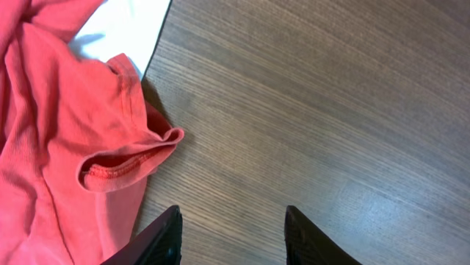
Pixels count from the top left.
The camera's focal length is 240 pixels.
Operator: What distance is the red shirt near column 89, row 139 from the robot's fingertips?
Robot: approx. 14.2 centimeters
